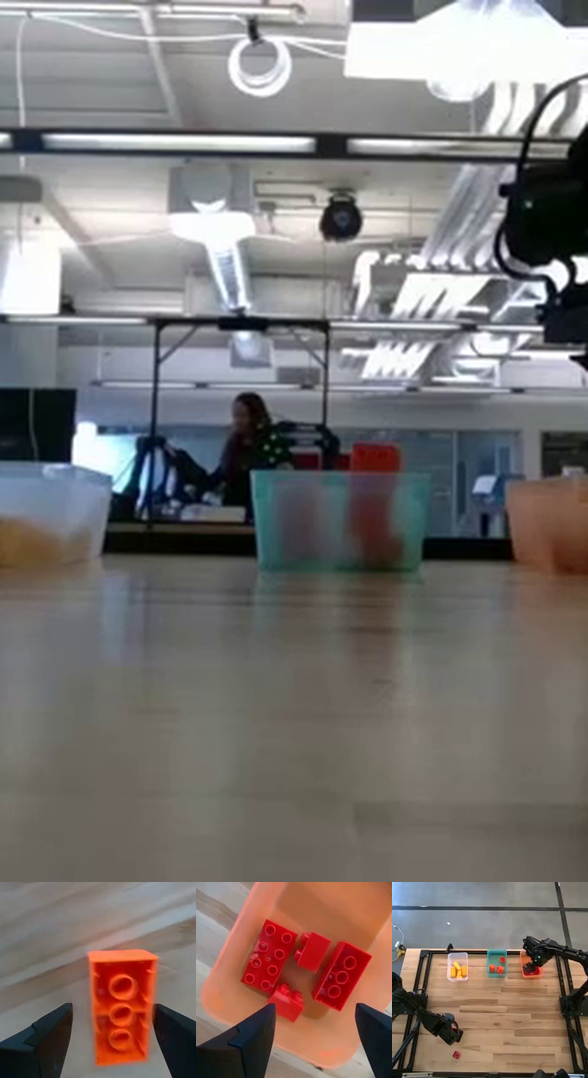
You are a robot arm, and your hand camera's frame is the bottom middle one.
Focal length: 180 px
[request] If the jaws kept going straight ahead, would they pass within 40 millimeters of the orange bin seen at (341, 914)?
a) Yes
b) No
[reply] b
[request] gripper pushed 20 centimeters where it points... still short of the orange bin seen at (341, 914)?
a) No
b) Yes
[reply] a
